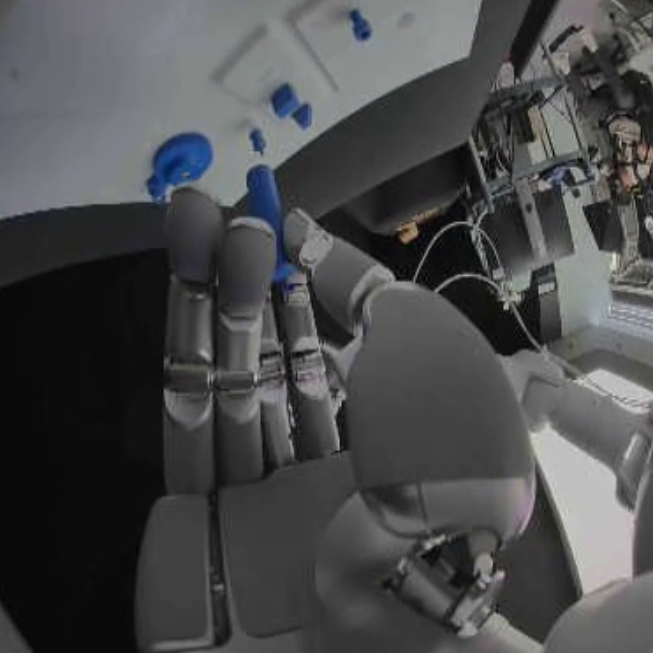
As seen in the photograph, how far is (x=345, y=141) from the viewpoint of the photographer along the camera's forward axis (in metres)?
0.33

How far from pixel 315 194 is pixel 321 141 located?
219mm

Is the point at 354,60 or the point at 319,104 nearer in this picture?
the point at 354,60

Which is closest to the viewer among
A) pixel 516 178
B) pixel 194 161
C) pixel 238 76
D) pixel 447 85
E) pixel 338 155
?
pixel 238 76

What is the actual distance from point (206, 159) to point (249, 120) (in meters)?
0.05

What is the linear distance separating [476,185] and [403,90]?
1.14 m

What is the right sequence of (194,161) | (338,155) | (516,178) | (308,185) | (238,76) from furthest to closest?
(516,178), (308,185), (338,155), (194,161), (238,76)

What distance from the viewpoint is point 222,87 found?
0.14m

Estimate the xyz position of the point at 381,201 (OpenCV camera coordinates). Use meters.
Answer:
(0.333, -0.617, 1.350)

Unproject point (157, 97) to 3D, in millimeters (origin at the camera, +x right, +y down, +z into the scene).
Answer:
(-130, -135, 118)

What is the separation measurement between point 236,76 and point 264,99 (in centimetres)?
4.2

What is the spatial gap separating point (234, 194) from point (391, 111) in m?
0.26

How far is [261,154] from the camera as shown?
8.40 inches

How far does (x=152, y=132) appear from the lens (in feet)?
0.47

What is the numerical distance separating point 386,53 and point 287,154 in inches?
6.95

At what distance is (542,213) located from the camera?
87.1 centimetres

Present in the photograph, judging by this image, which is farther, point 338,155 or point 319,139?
point 338,155

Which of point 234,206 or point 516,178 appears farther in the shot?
point 516,178

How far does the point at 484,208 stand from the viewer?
3.146 ft

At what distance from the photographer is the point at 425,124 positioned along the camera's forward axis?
1.121 feet

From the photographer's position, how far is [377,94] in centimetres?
23.1

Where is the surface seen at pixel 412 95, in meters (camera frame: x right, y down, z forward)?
(0.116, -0.255, 0.252)

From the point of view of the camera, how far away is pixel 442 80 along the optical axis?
0.735ft
